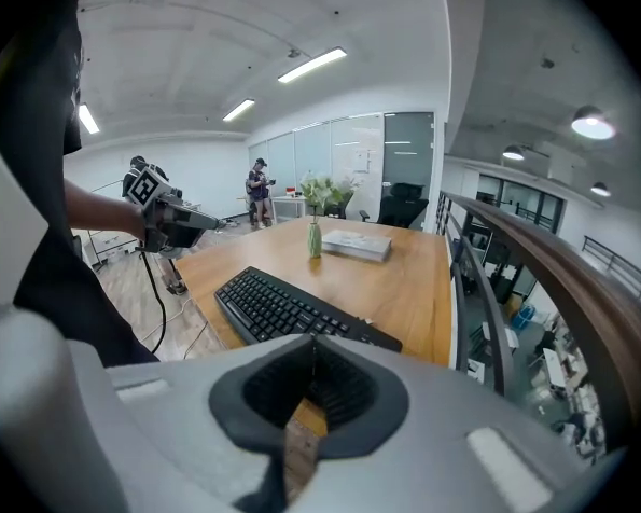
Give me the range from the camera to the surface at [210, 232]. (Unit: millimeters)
About 3857 mm.
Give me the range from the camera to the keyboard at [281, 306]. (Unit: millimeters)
About 330 mm.
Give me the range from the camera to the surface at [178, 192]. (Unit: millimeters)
About 283 mm.
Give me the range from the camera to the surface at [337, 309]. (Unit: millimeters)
About 303 mm.
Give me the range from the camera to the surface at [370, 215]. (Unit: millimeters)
About 3316 mm.
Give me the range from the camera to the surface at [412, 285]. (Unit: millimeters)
About 437 mm.
